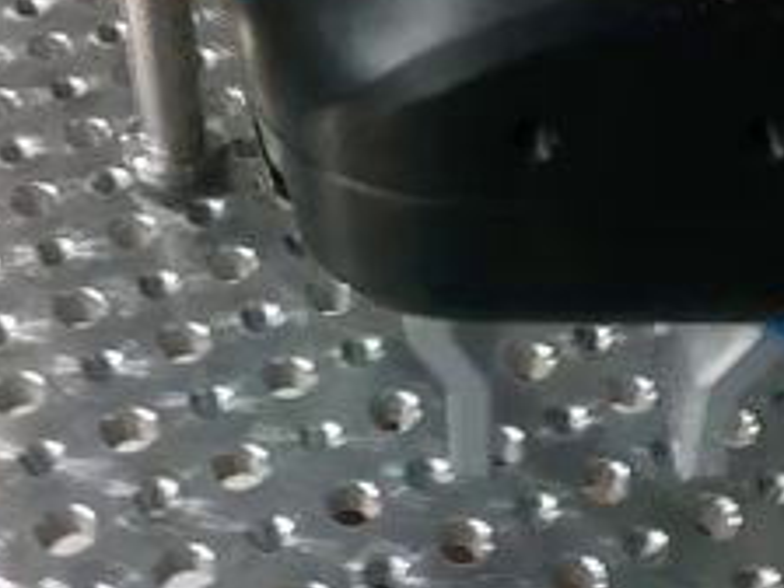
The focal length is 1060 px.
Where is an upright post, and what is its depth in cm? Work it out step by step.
Pixel: (162, 68)
Edges: (132, 73), (199, 66)
Apparent size = sqrt((199 - 132)^2 + (73 - 66)^2) = 67 px
True size ≈ 1.2 cm
Distance = focal length * true size / apparent size = 1060 * 1.2 / 67 = 19.0 cm
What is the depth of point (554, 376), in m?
0.201
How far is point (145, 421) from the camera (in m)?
0.184
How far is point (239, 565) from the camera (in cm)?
17.2
